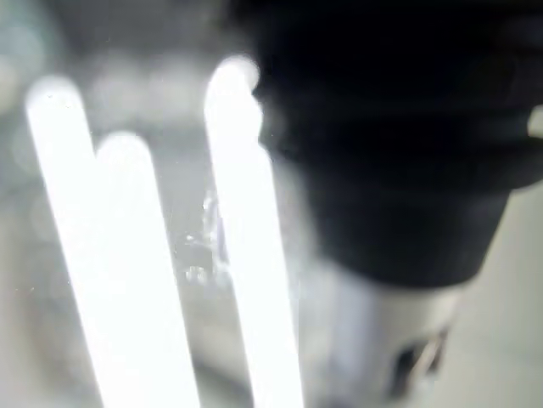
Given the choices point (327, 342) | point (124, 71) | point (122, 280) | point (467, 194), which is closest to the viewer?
point (467, 194)

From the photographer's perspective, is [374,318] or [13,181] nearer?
[374,318]

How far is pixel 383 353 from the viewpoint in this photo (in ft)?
0.521

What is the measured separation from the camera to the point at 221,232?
28.4 cm

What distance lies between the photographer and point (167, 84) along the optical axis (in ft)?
0.581

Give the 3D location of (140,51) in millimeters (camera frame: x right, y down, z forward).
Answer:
(-89, -103, 165)

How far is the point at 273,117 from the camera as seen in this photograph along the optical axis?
83 millimetres

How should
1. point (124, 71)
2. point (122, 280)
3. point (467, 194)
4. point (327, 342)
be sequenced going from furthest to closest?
point (122, 280) > point (124, 71) > point (327, 342) > point (467, 194)

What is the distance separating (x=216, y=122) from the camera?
12.5cm

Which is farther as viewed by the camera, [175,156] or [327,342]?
[175,156]

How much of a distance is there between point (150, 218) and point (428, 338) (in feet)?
0.728

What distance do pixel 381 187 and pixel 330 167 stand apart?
0.015m

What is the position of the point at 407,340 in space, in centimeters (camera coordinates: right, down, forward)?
(7.6, 7.6, 15.2)

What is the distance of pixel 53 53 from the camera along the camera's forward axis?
0.565 feet

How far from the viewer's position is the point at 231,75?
93mm

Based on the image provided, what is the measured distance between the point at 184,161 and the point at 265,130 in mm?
141

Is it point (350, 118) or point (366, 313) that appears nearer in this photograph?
point (350, 118)

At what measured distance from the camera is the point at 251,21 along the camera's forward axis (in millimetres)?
75

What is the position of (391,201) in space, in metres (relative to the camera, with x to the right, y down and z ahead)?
(0.032, -0.003, 0.072)

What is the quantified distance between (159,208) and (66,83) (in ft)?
0.362

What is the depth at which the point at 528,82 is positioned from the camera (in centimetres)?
6.1

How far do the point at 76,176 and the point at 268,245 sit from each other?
0.163m

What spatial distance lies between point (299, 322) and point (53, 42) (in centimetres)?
26.3
